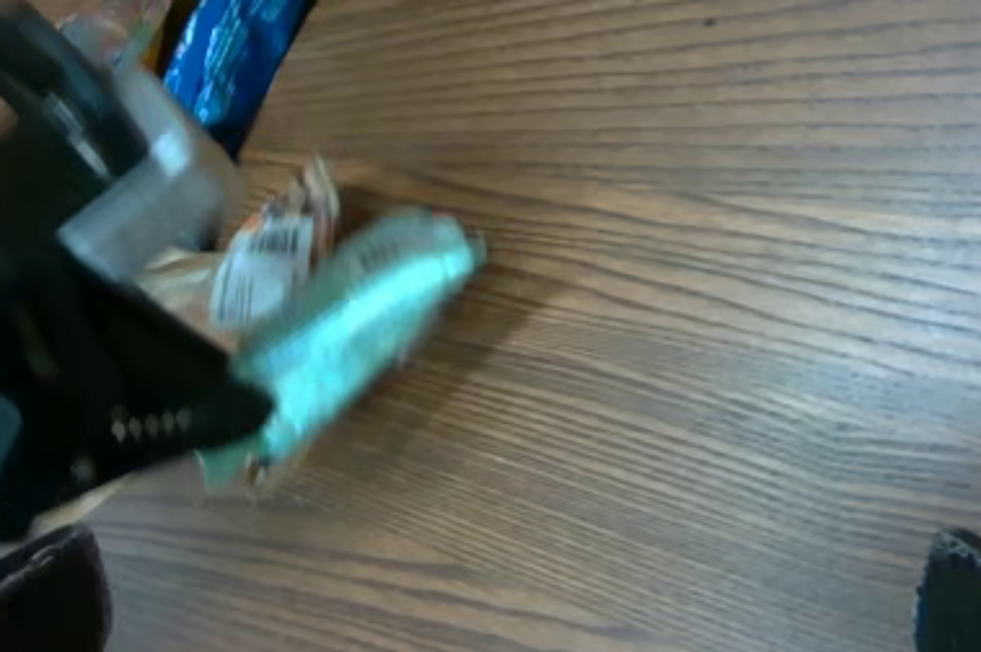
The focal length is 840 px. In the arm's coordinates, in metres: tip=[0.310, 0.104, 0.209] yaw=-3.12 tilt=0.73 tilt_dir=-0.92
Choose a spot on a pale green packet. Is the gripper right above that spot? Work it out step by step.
Pale green packet: at (355, 311)
Where the gripper would land: (810, 447)
Offset right in the picture: about -0.132 m
Offset up in the picture: about 0.045 m
Picture right, in the arm's axes = (cos(yaw), sin(yaw)) = (cos(-3.12), sin(-3.12)) = (-1.000, -0.022)
Picture up, in the arm's axes = (-sin(yaw), cos(yaw)) = (0.022, -1.000)
Move = offset right * picture right + offset up * picture up = -0.132 * (-1.000, -0.022) + 0.045 * (0.022, -1.000) = (0.133, -0.042) m
New position = tip + move = (0.310, 0.104) + (0.133, -0.042) = (0.443, 0.062) m
Length of the move = sqrt(0.133^2 + (-0.042)^2) = 0.139 m
Lined up (within 0.02 m)? 0.139 >= 0.02, so no
